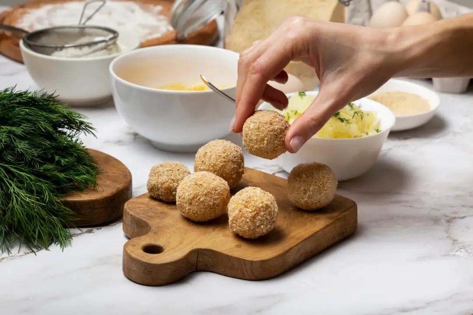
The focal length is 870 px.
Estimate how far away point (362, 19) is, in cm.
115.7
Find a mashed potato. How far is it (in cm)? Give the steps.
Position in the image: (338, 121)
Opposite edges: (287, 107), (379, 130)
Size in the image = √((379 - 287)² + (130 - 107)²) = 95 px
Physical size ≈ 9.3 cm
Distance = focal length · physical size / size in the image = 870 · 9.3 / 95 = 85.2 cm
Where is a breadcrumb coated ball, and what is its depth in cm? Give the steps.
Position in the image: (252, 212)
Opposite edges: (238, 235), (265, 191)
Size in the image = √((265 - 238)² + (235 - 191)²) = 52 px
Physical size ≈ 4.2 cm
Distance = focal length · physical size / size in the image = 870 · 4.2 / 52 = 70.3 cm
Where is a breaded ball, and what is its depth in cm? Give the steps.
Position in the image: (202, 196)
Opposite edges: (176, 202), (229, 190)
Size in the image = √((229 - 176)² + (202 - 190)²) = 54 px
Physical size ≈ 4.6 cm
Distance = focal length · physical size / size in the image = 870 · 4.6 / 54 = 74.1 cm
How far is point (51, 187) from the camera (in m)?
0.76
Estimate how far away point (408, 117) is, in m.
0.96
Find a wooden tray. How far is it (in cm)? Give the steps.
Position in the image: (224, 249)
Opposite edges: (124, 249), (355, 224)
Size in the image = √((355 - 124)² + (249 - 224)²) = 232 px
Physical size ≈ 19.2 cm
Distance = focal length · physical size / size in the image = 870 · 19.2 / 232 = 72.0 cm
